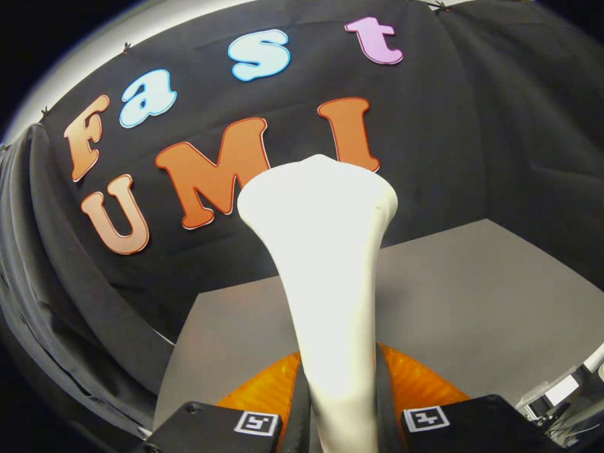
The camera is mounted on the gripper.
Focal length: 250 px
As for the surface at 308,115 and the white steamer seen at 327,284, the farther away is the surface at 308,115.
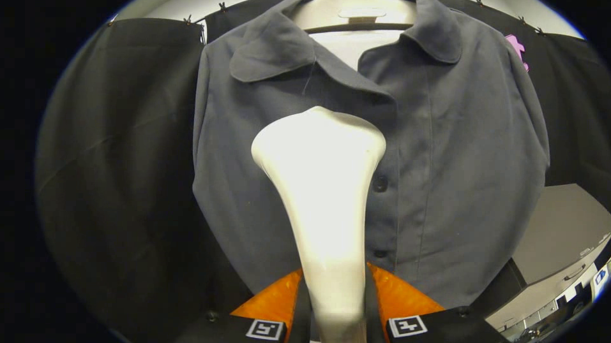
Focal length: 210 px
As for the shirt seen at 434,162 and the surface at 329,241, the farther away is the shirt seen at 434,162.
